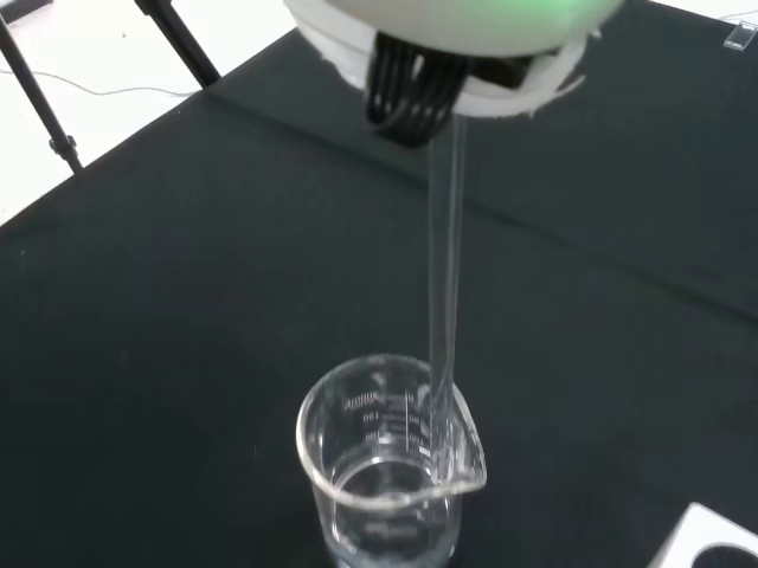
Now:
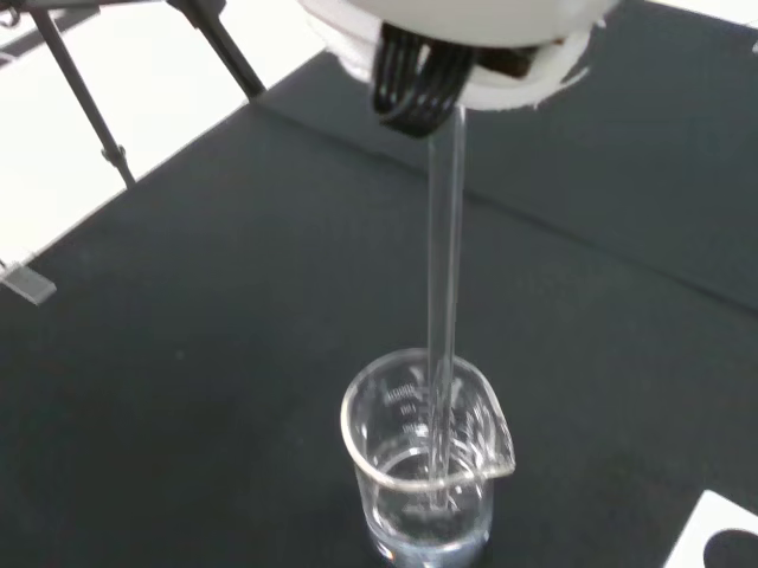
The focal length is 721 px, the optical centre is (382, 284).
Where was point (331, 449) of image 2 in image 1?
[290, 456]
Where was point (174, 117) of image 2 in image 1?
[130, 110]
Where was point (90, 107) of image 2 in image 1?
[37, 96]
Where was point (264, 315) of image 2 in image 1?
[217, 315]
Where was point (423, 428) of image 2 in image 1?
[388, 436]
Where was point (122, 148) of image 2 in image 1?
[71, 138]
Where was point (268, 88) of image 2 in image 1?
[224, 76]
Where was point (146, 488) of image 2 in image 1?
[84, 504]
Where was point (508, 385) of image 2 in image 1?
[476, 387]
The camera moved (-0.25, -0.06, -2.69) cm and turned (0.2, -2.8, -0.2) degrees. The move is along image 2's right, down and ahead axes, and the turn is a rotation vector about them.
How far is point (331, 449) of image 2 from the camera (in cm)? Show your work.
In image 1: (290, 456)
Lens distortion: small
With the camera's turn undone = (290, 456) rotated by (-0.2, 2.8, 0.2) degrees = (325, 458)
Parallax in y = 458 - 449 = 9 px, too small to triangulate
Estimated depth ≈ 40.8 cm
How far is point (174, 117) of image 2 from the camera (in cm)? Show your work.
In image 1: (130, 110)
Lens distortion: small
With the camera's turn undone = (130, 110) rotated by (-0.2, 2.8, 0.2) degrees = (170, 115)
Parallax in x = 170 - 174 = -4 px, too small to triangulate
Estimated depth ≈ 194.0 cm
